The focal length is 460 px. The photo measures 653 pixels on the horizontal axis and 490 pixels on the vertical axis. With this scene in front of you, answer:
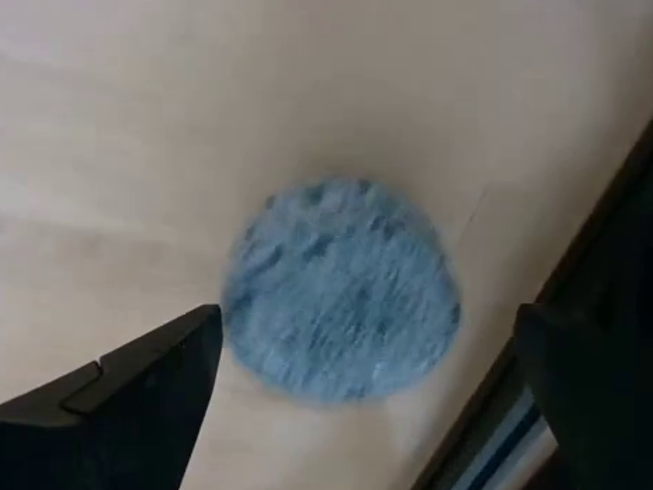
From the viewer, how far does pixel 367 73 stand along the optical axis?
0.123 m

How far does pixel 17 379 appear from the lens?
0.189 metres

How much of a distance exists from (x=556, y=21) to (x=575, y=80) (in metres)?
0.017

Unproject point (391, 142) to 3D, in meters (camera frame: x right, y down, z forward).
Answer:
(0.019, -0.030, 0.133)

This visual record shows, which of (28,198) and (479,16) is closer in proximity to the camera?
(479,16)

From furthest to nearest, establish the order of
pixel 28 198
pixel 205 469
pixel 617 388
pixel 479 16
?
pixel 205 469
pixel 28 198
pixel 479 16
pixel 617 388

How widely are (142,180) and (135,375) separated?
3.36 inches

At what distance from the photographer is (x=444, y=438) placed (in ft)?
0.702

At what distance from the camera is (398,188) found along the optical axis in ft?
0.466

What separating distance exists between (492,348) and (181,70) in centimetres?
15.0

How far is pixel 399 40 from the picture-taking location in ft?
0.387

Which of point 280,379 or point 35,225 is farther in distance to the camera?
point 35,225

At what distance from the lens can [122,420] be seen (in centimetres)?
6.5

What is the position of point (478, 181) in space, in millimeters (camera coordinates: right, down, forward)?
(47, -20, 141)

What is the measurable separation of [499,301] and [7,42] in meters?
0.173

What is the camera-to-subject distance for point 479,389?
193 millimetres

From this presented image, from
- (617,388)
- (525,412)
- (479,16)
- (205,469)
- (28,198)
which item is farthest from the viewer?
(205,469)

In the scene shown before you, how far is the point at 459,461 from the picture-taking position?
0.206m

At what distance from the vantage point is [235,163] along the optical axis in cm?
13.7

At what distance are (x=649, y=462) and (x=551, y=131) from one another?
9.3 cm

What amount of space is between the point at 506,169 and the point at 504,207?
0.044 ft

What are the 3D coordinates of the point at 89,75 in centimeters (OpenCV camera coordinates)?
(-6.5, -4.6, 12.2)

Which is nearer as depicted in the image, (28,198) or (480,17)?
(480,17)
